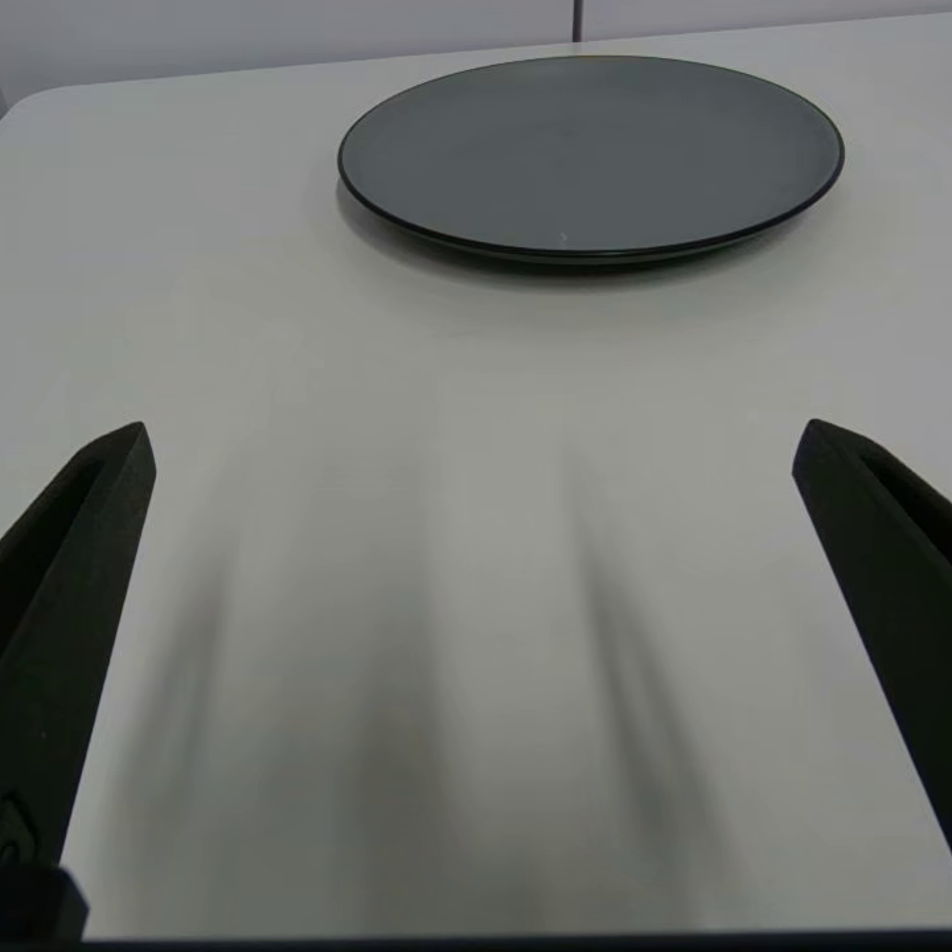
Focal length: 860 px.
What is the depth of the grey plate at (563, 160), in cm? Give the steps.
True size ≈ 22.0 cm
Opposite edges: (339, 160), (842, 160)
Apparent size = 842 - 339 = 503 px
Distance = focal length · true size / apparent size = 860 · 22.0 / 503 = 37.6 cm
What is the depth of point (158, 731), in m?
0.206
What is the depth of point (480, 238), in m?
0.361
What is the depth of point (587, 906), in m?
0.169
